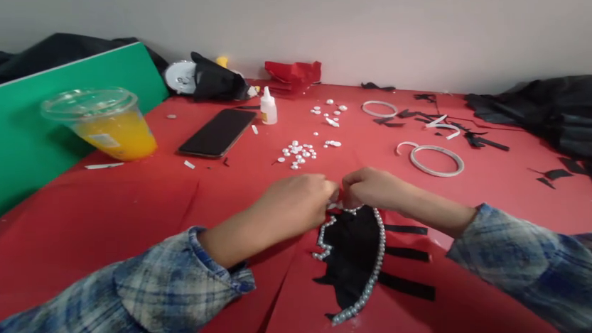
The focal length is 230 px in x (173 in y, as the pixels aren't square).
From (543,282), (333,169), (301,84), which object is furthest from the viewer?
(301,84)

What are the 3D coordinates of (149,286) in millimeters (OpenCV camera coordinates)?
(-99, 107, 192)

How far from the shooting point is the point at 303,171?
0.359 meters

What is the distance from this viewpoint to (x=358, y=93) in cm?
55.6

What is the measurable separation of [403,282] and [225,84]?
1.739ft

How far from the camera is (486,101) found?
19.96 inches

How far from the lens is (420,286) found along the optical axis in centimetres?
24.1

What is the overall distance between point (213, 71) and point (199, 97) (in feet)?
0.271

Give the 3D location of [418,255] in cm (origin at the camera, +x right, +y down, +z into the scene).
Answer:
(13.8, 12.8, 26.1)

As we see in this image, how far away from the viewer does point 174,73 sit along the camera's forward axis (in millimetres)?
483

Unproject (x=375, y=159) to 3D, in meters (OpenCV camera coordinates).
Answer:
(0.135, -0.017, 0.373)

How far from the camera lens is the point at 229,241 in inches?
8.13

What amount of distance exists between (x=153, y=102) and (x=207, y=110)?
4.18 inches

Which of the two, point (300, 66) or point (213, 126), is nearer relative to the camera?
point (213, 126)

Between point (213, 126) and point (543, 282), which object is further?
point (213, 126)

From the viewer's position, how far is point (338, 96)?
1.755ft

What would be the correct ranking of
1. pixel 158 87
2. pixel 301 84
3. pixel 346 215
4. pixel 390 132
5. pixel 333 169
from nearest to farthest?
pixel 346 215, pixel 333 169, pixel 390 132, pixel 158 87, pixel 301 84

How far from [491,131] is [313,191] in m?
0.464

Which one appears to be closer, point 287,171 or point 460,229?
point 460,229

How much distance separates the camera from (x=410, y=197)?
211mm

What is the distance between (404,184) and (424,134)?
27.2cm

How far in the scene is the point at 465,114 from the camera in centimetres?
48.3

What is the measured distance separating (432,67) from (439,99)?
13.9 cm
